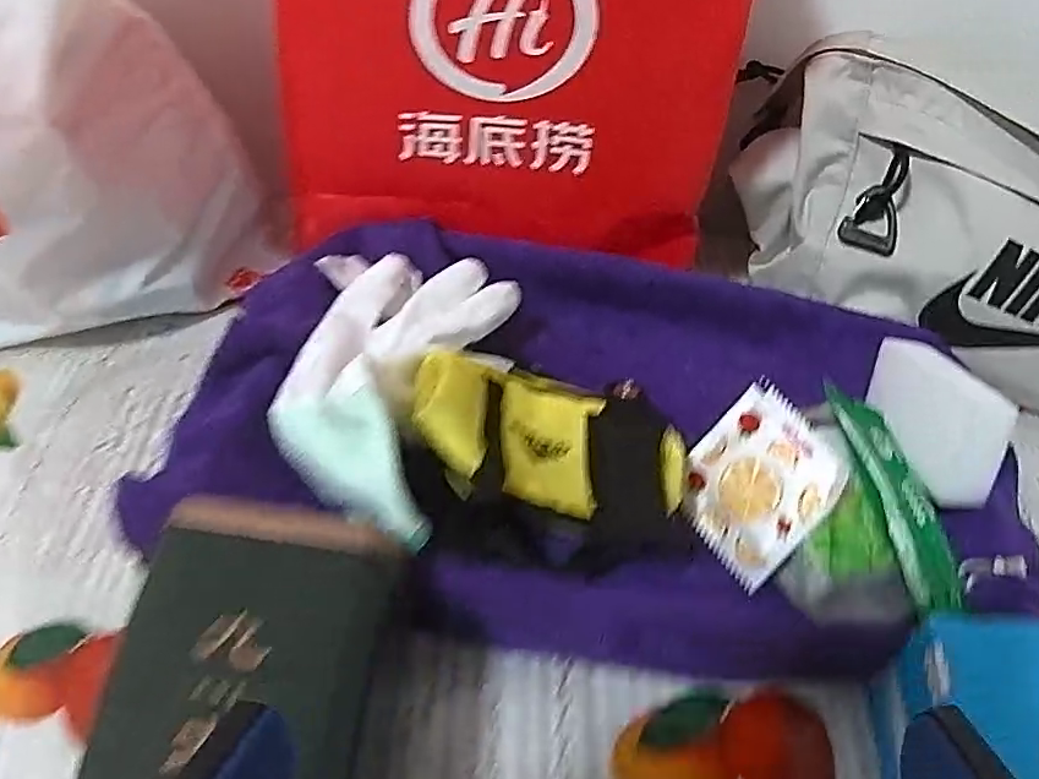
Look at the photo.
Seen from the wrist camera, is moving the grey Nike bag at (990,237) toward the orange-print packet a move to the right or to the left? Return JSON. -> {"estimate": "left"}
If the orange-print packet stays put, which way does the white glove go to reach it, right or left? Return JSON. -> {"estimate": "right"}
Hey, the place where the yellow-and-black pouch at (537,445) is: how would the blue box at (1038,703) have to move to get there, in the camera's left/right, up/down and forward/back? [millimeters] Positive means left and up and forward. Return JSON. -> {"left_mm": 172, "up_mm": 90, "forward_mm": 77}
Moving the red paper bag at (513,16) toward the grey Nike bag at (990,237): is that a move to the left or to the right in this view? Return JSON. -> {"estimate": "right"}
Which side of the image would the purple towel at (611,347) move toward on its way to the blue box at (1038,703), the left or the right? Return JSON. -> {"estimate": "right"}
